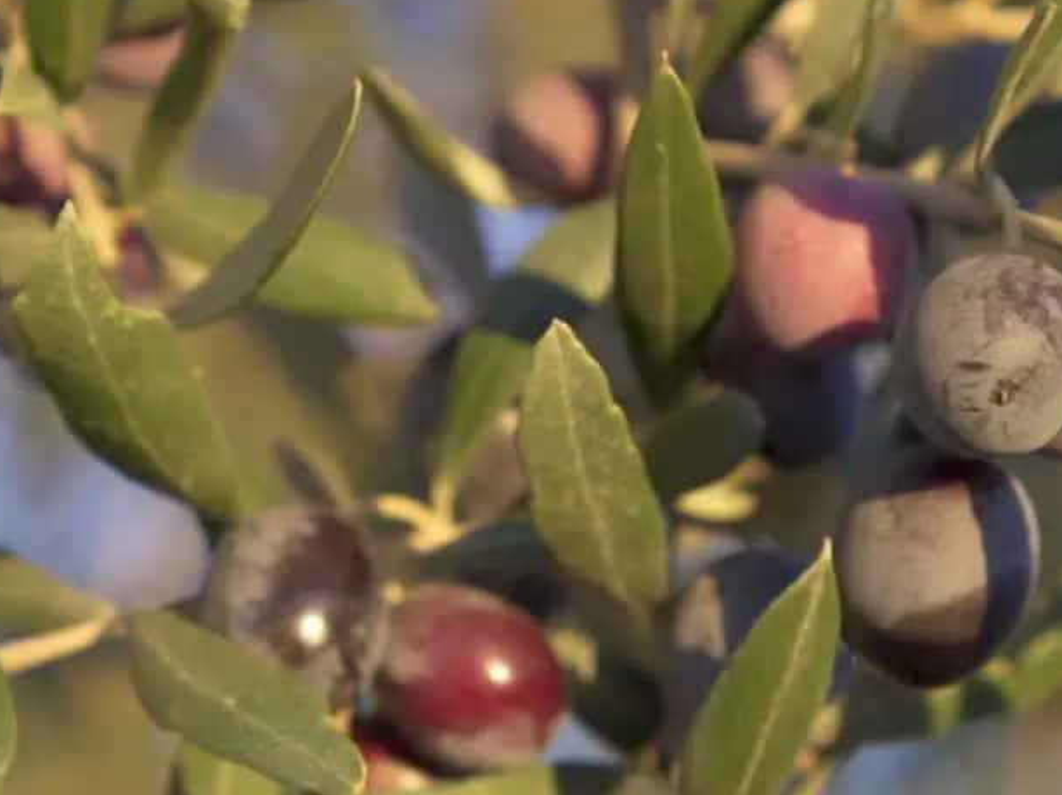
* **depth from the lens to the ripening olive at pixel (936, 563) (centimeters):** 24.8
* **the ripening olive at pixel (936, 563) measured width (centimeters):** 1.6
